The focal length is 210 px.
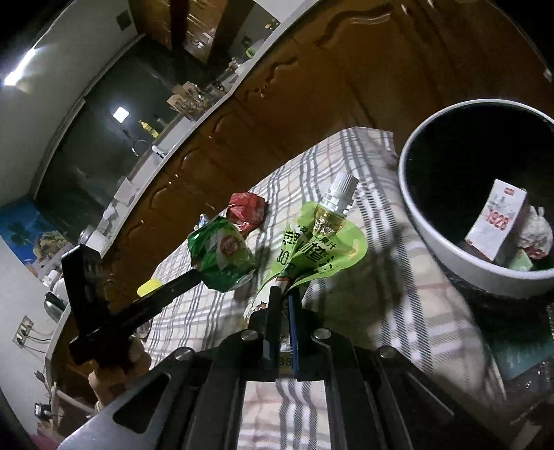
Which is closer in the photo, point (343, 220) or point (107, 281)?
point (343, 220)

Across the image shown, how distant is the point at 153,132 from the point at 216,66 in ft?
2.970

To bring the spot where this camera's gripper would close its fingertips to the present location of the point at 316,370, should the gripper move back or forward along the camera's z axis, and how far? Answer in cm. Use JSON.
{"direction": "back", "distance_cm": 6.2}

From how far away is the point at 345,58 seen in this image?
44.2 centimetres

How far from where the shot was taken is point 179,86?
130.3cm

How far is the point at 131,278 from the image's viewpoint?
125.8 cm

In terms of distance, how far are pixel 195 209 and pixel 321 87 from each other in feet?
3.683

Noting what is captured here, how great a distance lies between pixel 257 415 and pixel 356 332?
10.8 centimetres

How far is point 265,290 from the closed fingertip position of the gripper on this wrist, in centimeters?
1.1

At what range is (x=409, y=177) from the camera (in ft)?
0.496

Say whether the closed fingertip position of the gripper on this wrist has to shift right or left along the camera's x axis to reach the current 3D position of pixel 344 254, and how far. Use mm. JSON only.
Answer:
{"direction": "right", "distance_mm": 36}

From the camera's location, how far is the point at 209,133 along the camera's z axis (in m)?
1.254

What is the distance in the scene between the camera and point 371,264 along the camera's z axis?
0.509 feet

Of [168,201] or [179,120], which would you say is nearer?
[168,201]

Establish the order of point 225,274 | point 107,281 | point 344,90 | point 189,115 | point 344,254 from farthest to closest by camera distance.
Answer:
point 189,115 → point 107,281 → point 344,90 → point 225,274 → point 344,254

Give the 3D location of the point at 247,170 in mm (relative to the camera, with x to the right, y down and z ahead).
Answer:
(-244, -470, 1452)

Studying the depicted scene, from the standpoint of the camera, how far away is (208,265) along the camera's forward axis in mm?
212

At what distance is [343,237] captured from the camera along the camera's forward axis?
0.410 ft

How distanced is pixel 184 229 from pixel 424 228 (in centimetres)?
151.3

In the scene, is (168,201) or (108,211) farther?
(108,211)

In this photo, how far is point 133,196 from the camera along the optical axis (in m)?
1.560

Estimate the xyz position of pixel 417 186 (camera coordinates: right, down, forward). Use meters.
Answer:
(0.119, -0.044, 0.157)

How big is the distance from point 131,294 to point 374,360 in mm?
1561

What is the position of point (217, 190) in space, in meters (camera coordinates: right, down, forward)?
(-0.447, -0.323, 1.416)

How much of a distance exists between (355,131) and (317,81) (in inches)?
19.57

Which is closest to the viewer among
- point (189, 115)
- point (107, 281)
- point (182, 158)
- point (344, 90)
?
point (344, 90)

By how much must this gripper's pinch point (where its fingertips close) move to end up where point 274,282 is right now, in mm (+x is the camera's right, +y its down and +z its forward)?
(-6, -8, 0)
